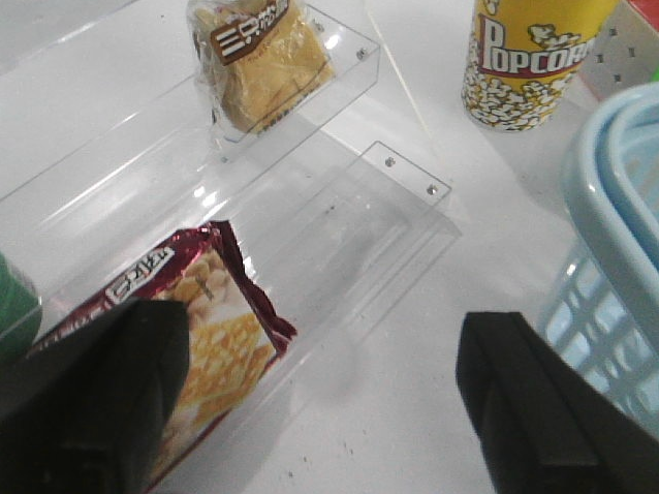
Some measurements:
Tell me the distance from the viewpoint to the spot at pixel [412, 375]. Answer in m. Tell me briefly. 0.359 metres from the camera.
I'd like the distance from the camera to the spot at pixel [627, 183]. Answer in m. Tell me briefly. Approximately 0.204 metres.
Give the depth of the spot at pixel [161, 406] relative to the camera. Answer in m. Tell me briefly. Depth: 0.091 metres.
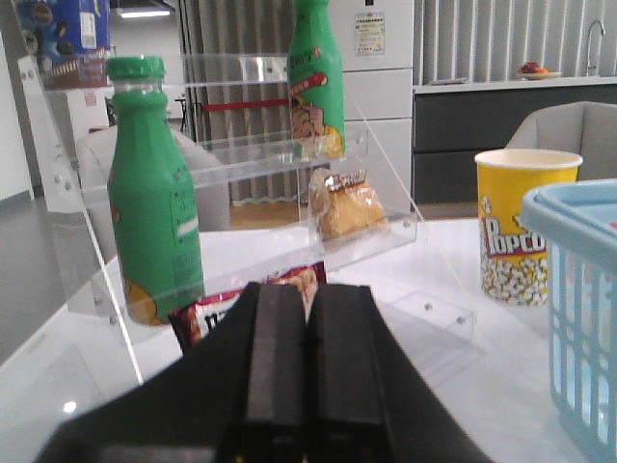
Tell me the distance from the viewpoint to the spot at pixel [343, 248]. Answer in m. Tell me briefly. 0.496 metres from the camera.
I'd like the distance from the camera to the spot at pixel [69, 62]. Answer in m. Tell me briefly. Approximately 0.441 metres.
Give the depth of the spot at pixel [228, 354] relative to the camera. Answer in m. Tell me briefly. Depth: 0.084 metres.
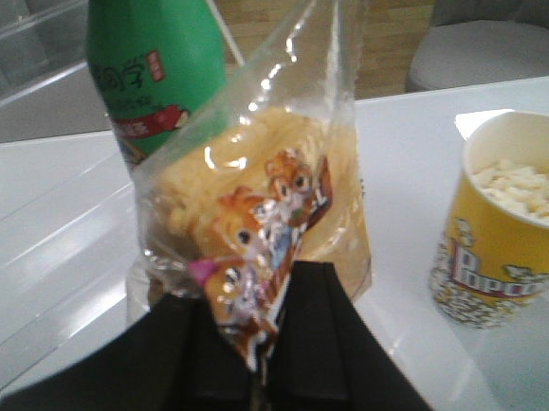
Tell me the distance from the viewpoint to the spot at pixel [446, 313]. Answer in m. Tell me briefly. 0.458 metres from the camera.
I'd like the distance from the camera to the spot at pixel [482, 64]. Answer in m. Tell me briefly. Approximately 1.206 metres.
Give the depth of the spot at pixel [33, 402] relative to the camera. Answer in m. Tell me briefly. Depth: 0.066 metres.
